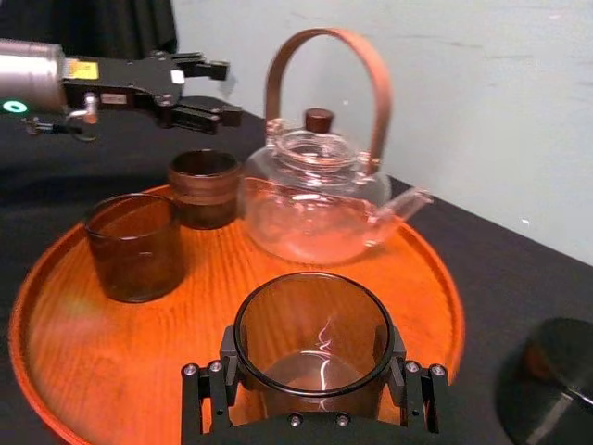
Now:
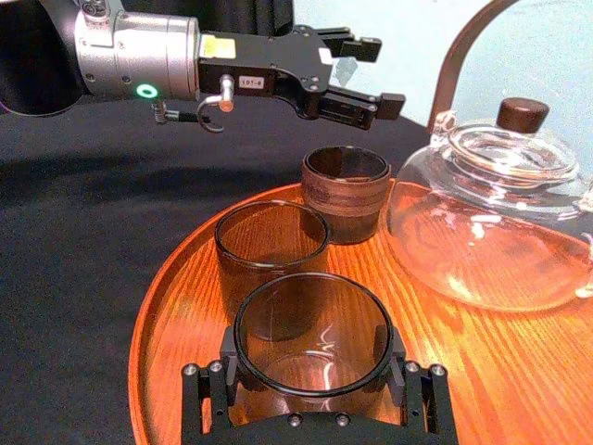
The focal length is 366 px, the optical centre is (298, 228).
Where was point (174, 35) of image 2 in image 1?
[38, 60]
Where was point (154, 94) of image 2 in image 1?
[22, 109]
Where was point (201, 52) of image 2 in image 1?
[65, 73]
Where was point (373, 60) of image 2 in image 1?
[223, 78]
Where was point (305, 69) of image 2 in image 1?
[158, 87]
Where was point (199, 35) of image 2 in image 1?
[63, 59]
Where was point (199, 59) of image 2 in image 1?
[63, 80]
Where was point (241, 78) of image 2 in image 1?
[103, 95]
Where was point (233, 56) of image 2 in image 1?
[94, 77]
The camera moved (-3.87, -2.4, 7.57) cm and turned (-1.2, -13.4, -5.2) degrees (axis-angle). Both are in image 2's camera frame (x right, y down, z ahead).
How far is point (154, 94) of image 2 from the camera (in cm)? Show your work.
In image 1: (22, 109)
Lens distortion: small
Without the rotation = (22, 109) rotated by (1.2, 13.4, 5.2) degrees = (147, 98)
Shift in x = 147 - 154 = -7 px, too small to triangulate
Depth by eye ~ 26.9 cm
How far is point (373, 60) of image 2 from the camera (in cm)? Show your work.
In image 1: (223, 78)
Lens distortion: small
Without the rotation = (223, 78) rotated by (1.2, 13.4, 5.2) degrees = (323, 69)
Shift in x = 323 - 373 = -50 px
Pixels from centre = 323 - 298 = 25 px
Depth = (focal length * move right - pixels from centre * move ahead) / shift = (366 * (-3.87) - 25 * 7.57) / (-50) = (-1416.42 - 189.25) / (-50) = -1605.67 / (-50) = 32.1 cm
